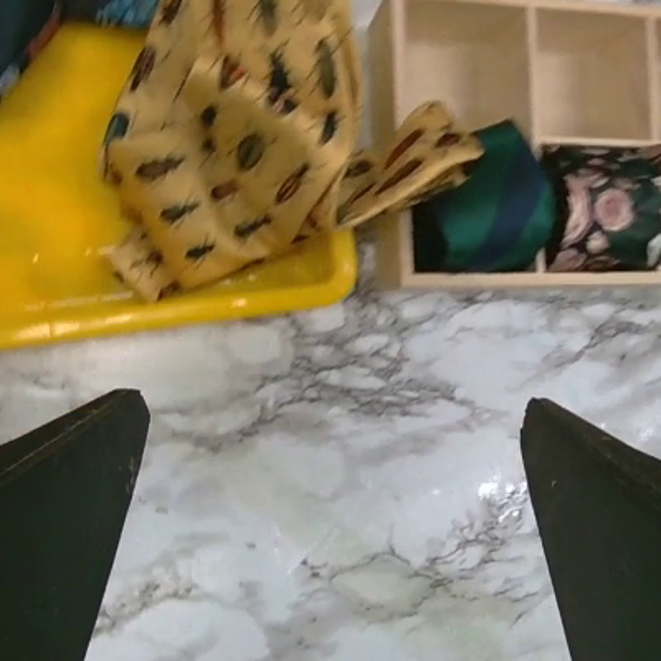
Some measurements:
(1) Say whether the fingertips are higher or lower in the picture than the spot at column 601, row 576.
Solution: higher
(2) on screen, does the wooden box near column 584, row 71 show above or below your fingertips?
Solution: above
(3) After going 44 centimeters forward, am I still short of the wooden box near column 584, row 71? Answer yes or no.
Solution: no
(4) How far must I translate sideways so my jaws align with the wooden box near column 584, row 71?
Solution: right 15.1 centimeters
